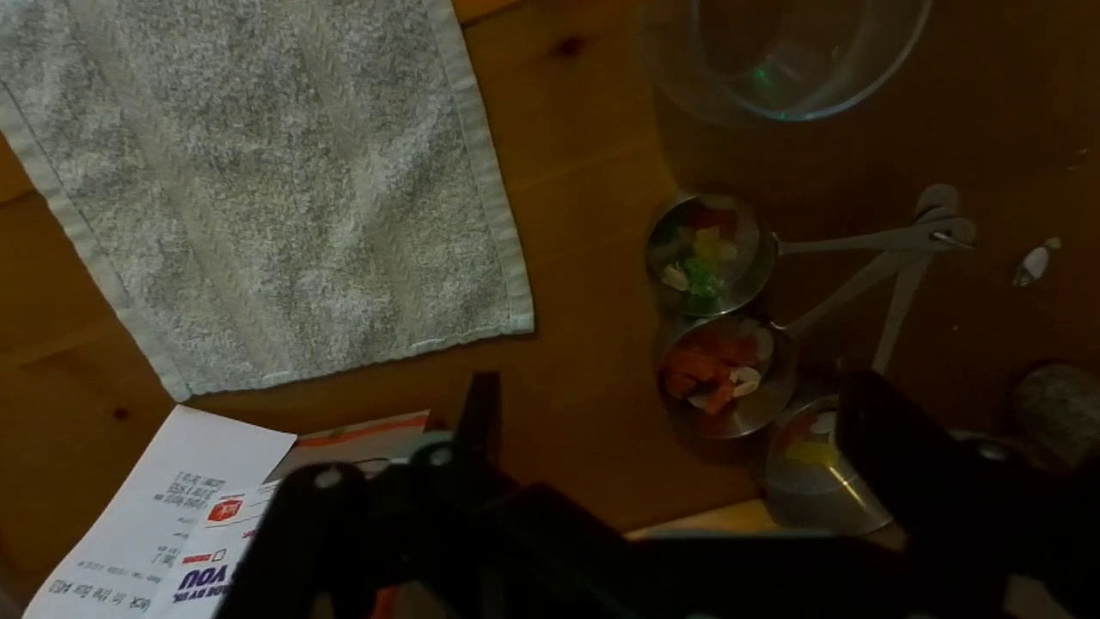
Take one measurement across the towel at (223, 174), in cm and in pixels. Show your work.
Real size ≈ 23.3 cm
Edges: (52, 211), (487, 119)
Apparent size = sqrt((487 - 52)^2 + (211 - 119)^2) = 445 px
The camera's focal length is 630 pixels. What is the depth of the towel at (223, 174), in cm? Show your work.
Depth = focal length * real size / apparent size = 630 * 23.3 / 445 = 33.0 cm
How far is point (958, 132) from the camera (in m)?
0.308
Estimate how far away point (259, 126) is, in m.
0.310
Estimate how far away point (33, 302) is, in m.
0.352
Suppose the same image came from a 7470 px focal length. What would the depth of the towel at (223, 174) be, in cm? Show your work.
Depth = focal length * real size / apparent size = 7470 * 23.3 / 445 = 391.1 cm
